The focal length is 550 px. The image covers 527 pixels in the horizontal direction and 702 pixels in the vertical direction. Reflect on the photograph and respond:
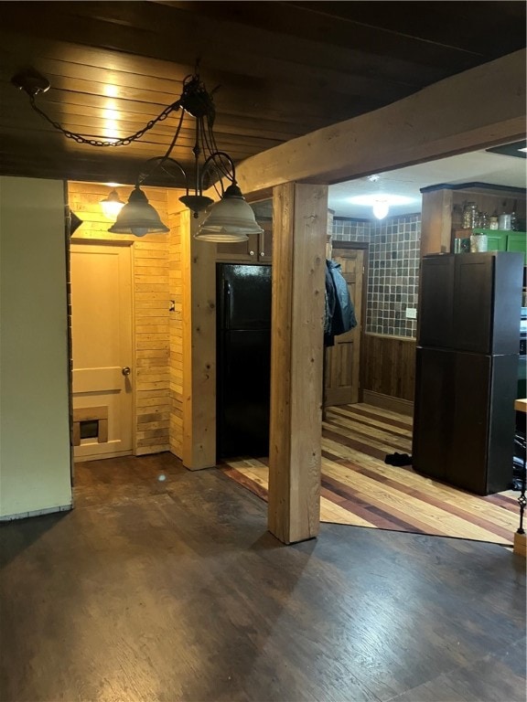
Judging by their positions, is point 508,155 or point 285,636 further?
point 508,155

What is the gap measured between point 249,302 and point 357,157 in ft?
7.52

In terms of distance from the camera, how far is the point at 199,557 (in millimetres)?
3113

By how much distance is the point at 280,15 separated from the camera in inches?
64.2

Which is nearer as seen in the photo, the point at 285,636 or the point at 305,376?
the point at 285,636

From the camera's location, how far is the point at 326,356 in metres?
6.72

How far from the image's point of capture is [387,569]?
117 inches

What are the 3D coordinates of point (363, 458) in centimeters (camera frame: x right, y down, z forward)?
(91, 98, 500)

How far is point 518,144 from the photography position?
362 centimetres

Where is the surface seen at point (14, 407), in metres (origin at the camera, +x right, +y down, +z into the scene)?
(-1.61, 0.36, 3.55)

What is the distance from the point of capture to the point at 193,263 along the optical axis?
4434mm

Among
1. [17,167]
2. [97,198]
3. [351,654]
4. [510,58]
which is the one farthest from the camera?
[97,198]

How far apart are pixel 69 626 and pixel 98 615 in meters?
0.14

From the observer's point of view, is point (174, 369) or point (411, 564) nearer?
point (411, 564)

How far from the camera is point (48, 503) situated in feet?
12.2

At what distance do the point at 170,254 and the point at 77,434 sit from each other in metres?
1.77

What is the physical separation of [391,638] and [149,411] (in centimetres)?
309

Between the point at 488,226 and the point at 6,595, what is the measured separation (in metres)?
4.68

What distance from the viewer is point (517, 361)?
4.08m

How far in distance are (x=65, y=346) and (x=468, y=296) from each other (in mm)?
2916

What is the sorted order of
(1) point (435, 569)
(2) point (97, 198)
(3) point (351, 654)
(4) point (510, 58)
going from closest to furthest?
1. (4) point (510, 58)
2. (3) point (351, 654)
3. (1) point (435, 569)
4. (2) point (97, 198)

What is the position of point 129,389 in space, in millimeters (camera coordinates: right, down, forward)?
(-1195, 347, 4898)

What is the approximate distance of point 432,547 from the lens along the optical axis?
3.24m
